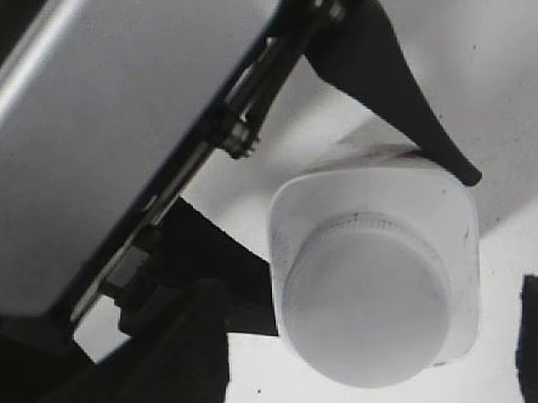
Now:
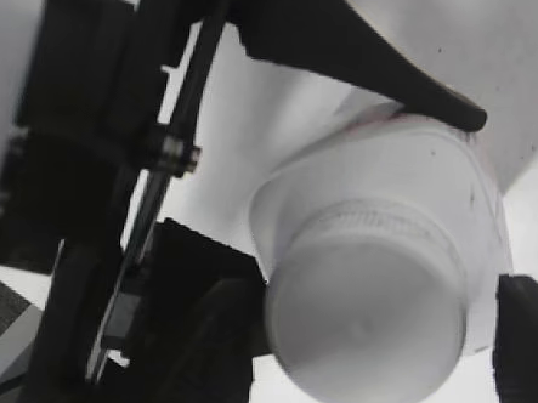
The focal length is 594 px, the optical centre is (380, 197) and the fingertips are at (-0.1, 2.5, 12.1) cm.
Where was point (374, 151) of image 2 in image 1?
[395, 178]
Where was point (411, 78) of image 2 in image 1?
[433, 129]
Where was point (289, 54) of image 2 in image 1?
[351, 84]
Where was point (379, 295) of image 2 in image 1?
[386, 290]
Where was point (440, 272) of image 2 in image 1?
[439, 283]
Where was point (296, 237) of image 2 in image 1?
[320, 230]
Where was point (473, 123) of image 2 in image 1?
[470, 178]
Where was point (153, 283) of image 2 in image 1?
[163, 245]
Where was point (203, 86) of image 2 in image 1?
[276, 91]
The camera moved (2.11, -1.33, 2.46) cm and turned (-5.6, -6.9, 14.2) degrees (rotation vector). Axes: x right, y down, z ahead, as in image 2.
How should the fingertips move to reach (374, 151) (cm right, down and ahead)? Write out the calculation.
Same point in image 1: (395, 178)
Lens distortion: small
With the camera's turn undone = (395, 178) rotated by (5.6, 6.9, -14.2) degrees = (454, 107)
Disparity in x = 454 - 374 = 80 px
Pixels from centre = 454 - 380 = 74 px
Depth = (focal length × move right - pixels from centre × move ahead) / disparity = (594 × 2.11 - 74 × 2.46) / 80 = (1253.34 - 182.04) / 80 = 1071.3 / 80 = 13.4 cm
Right of the camera = (x - centre x) × depth / focal length = (374 - 380) × 13.4 / 594 = -0.1 cm
Down from the camera = (y - centre y) × depth / focal length = (151 - 197) × 13.4 / 594 = -1.0 cm
From the fingertips = (right, down, depth) - fingertips = (-0.1, -1.0, 13.4) - (-0.1, 2.5, 12.1) = (0.0, -3.5, 1.3) cm
Between the fingers? no
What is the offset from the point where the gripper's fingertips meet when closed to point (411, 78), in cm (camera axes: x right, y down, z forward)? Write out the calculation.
Same point in image 1: (433, 129)
Lens distortion: small
With the camera's turn undone = (433, 129) rotated by (5.6, 6.9, -14.2) degrees = (481, 48)
Disparity in x = 481 - 411 = 70 px
Pixels from centre = 481 - 380 = 101 px
Depth = (focal length × move right - pixels from centre × move ahead) / disparity = (594 × 2.11 - 101 × 2.46) / 70 = (1253.34 - 248.46) / 70 = 1004.88 / 70 = 14.4 cm
Right of the camera = (x - centre x) × depth / focal length = (411 - 380) × 14.4 / 594 = 0.8 cm
Down from the camera = (y - centre y) × depth / focal length = (78 - 197) × 14.4 / 594 = -2.9 cm
From the fingertips = (right, down, depth) - fingertips = (0.8, -2.9, 14.4) - (-0.1, 2.5, 12.1) = (0.9, -5.4, 2.3) cm
Between the fingers? no
